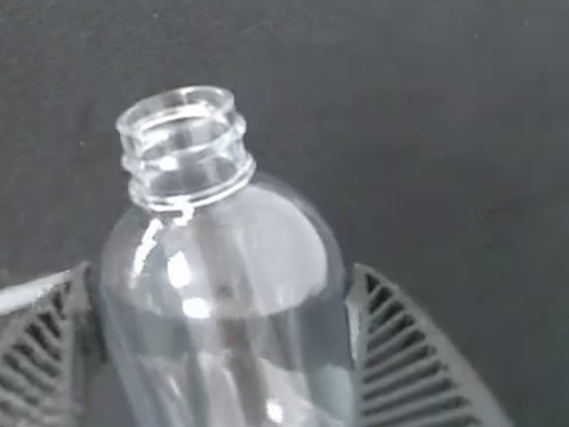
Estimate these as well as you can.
the surface at column 124, row 24 range from camera (inches): 8
camera-to-surface at column 46, row 219 distance (inches): 8
distance between the surface at column 89, row 117 and the surface at column 124, row 24 (inches): 1
depth of the surface at column 73, row 184 (inches): 8
measured depth of the surface at column 125, row 48 (inches): 8
